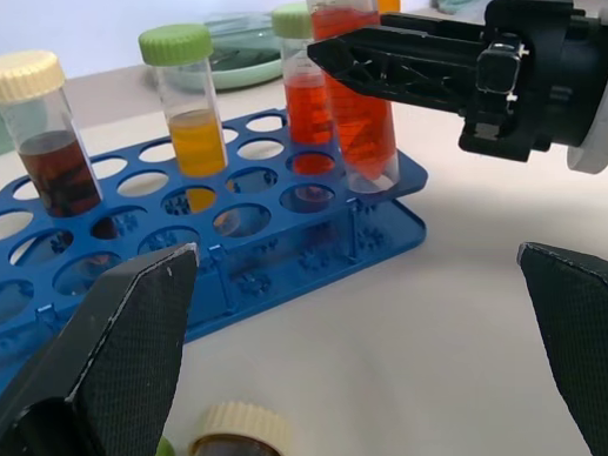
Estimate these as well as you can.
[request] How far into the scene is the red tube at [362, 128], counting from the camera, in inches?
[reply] Roughly 8.5 in from the viewpoint.
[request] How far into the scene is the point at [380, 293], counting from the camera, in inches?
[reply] Roughly 9.5 in from the viewpoint.
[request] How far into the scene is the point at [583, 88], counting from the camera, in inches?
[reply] Roughly 6.3 in from the viewpoint.
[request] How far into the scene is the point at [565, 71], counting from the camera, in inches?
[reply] Roughly 6.2 in from the viewpoint.
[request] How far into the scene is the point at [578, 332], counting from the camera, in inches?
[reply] Roughly 3.1 in from the viewpoint.
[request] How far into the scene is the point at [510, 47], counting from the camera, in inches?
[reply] Roughly 5.9 in from the viewpoint.
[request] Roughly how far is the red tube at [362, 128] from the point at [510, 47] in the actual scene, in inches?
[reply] About 3.1 in, straight-line.
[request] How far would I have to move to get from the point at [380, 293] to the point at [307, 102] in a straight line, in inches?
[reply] They're about 4.6 in apart.
